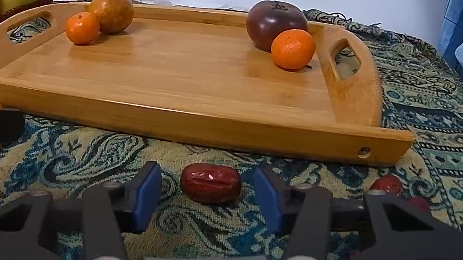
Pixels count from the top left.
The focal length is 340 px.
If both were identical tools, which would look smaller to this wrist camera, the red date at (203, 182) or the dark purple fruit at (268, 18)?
the dark purple fruit

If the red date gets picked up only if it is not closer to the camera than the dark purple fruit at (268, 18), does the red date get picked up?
no

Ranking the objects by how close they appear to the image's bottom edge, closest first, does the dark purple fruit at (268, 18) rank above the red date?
no

